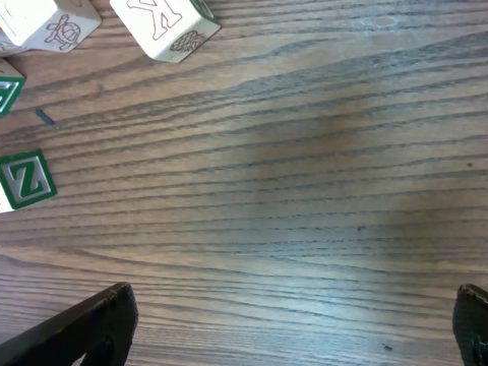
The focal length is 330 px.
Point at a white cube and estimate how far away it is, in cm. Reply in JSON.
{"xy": [172, 24], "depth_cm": 14.0}
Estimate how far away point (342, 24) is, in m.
0.158
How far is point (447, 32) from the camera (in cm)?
15.3
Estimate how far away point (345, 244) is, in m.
0.189
